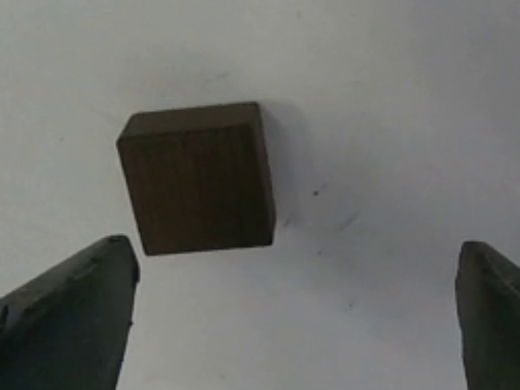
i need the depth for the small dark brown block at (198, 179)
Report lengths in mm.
The small dark brown block at (198, 179) sits about 170 mm away.

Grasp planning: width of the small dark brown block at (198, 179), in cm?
Looks like 3 cm.

